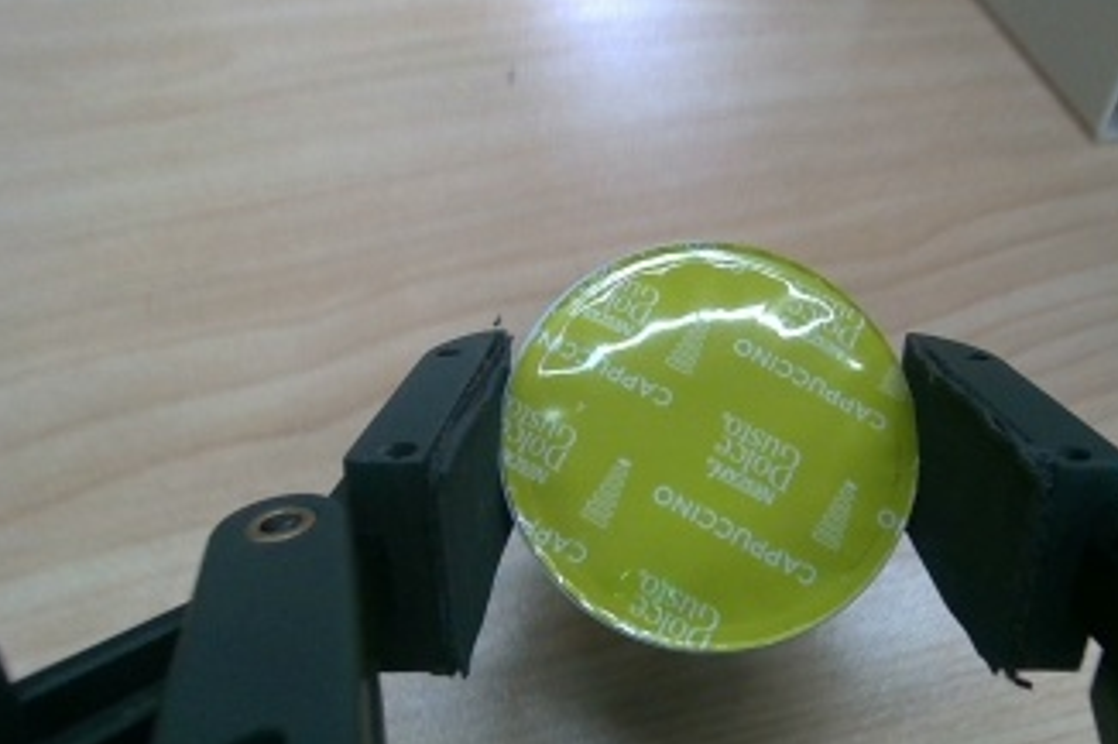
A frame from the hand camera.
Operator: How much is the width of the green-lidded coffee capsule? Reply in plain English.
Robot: Maybe 1.9in.
